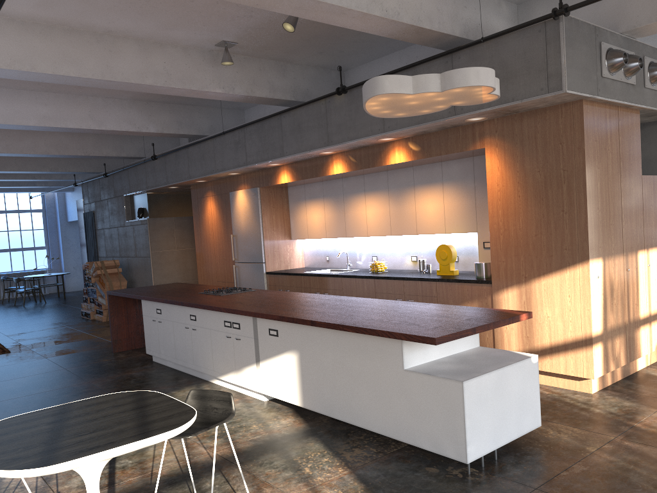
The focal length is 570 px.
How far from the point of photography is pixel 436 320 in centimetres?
435

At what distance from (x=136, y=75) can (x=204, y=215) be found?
15.5 ft

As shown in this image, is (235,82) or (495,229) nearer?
(495,229)

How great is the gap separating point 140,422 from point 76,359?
691 cm

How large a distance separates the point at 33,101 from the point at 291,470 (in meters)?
7.05

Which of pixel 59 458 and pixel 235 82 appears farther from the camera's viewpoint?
pixel 235 82

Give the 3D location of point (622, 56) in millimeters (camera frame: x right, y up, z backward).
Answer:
(2408, 1809, -5071)

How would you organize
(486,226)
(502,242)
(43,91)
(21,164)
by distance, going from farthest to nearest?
(21,164) > (43,91) > (486,226) > (502,242)

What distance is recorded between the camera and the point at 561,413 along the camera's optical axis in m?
4.87

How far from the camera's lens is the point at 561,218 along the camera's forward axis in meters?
5.34

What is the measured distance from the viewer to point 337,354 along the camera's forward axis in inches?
185

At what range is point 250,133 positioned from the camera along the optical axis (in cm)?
846

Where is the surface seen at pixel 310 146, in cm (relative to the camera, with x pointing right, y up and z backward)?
(-55, 146, -739)

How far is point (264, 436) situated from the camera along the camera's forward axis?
4.80m

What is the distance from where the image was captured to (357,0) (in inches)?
182

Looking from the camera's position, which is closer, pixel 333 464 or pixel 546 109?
pixel 333 464

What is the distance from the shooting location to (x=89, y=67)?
6039 millimetres

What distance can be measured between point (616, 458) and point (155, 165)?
9.83 m

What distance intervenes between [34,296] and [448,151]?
1549 cm

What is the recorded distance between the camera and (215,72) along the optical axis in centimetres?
699

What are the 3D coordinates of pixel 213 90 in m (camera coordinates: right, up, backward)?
(-1.70, 2.07, -6.98)

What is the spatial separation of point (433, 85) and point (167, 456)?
3.51 m

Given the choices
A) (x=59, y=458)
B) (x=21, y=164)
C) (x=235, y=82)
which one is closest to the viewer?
(x=59, y=458)
